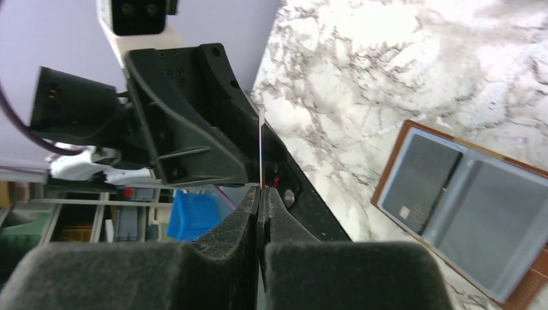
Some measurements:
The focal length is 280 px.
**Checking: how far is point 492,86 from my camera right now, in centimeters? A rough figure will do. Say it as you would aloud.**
Twenty-three centimetres.

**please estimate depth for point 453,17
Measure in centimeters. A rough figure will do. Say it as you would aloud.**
Twenty-six centimetres.

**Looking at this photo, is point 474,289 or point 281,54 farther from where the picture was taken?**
Point 281,54.

